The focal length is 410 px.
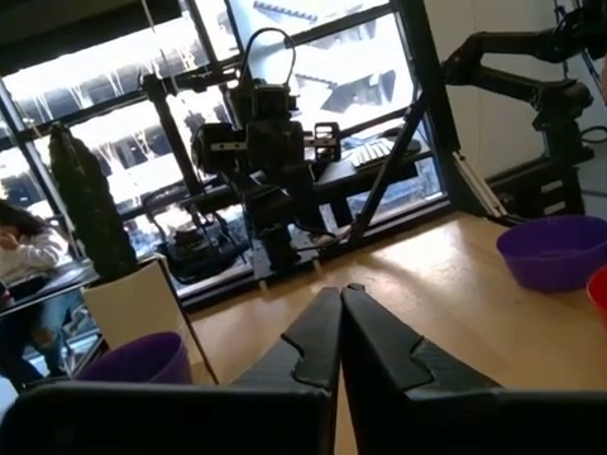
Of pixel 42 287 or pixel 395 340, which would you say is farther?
pixel 42 287

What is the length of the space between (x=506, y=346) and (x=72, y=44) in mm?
3125

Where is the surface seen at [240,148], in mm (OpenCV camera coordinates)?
(-84, -106, 553)

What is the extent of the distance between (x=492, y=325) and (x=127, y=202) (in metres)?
3.179

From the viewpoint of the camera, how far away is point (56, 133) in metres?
0.554

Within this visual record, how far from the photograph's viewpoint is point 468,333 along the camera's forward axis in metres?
0.442

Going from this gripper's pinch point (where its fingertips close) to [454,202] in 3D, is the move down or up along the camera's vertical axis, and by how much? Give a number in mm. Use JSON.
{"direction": "up", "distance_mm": 68}

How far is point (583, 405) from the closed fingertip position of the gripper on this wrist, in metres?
0.077

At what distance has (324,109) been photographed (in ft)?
10.527

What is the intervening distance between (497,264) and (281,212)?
35.9 cm

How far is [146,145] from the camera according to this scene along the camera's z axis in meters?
3.091

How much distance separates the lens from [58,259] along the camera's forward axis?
7.661 ft

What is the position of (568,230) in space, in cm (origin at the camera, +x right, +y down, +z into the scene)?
(33.4, 0.4, 51.3)

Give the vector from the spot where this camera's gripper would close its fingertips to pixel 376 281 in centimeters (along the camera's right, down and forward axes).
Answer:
(10.4, 6.4, 53.3)

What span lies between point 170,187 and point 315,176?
2167 millimetres

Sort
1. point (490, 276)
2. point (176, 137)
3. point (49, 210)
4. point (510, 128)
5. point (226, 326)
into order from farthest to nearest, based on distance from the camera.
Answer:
point (49, 210)
point (510, 128)
point (176, 137)
point (226, 326)
point (490, 276)

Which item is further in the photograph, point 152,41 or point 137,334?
point 152,41

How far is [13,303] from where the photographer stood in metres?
1.797

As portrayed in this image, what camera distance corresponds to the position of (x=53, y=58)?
8.868ft

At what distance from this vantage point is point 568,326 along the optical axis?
39.8 cm

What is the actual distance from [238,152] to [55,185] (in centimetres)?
26.4

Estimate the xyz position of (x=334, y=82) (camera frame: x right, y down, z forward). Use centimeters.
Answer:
(24.0, -112.2, 317.7)

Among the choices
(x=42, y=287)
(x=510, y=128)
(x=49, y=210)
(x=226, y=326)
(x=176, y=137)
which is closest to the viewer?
(x=226, y=326)

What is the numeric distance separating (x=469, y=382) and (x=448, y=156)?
77.3 cm

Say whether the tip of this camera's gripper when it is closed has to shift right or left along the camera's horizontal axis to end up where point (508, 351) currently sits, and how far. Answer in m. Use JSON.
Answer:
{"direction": "right", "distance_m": 0.189}

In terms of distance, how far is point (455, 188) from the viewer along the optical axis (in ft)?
2.551

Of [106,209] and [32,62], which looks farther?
[32,62]
